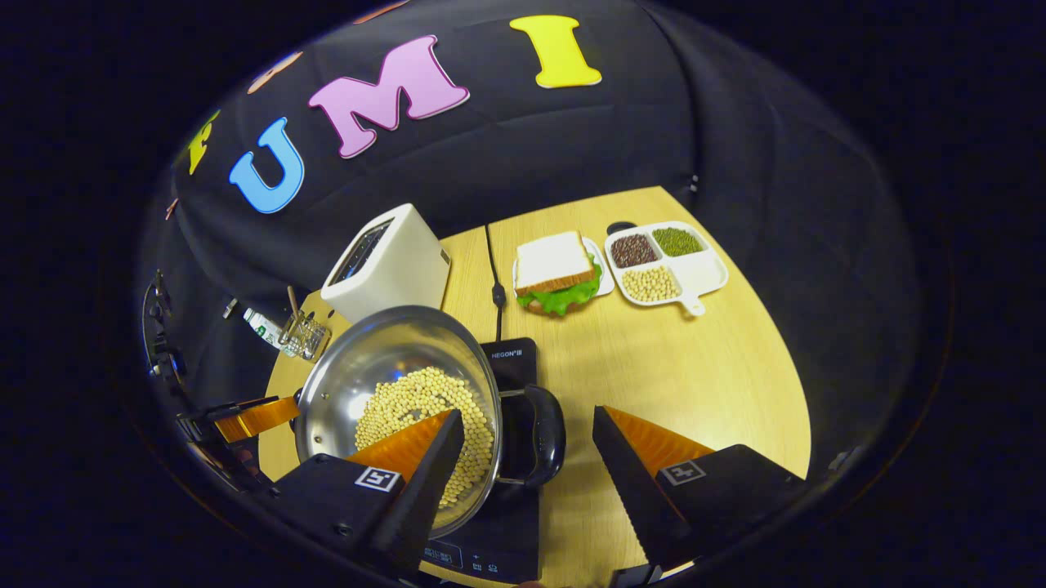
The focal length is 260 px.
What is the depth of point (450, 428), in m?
0.120
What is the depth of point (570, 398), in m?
0.258
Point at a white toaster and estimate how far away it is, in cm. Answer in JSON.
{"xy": [390, 272], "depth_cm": 31.6}
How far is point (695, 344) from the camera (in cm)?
24.6
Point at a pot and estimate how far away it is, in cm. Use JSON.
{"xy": [409, 337], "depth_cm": 26.6}
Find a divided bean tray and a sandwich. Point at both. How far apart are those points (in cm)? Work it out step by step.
Divided bean tray: at (695, 268), depth ≈ 29.1 cm
Sandwich: at (557, 268), depth ≈ 32.7 cm
Offset across the image ≈ 18.3 cm
Depth offset = 32.7 - 29.1 = 3.6 cm
Distance = sqrt(offset across the image^2 + depth offset^2) = sqrt(18.3^2 + 3.6^2) = 18.7 cm
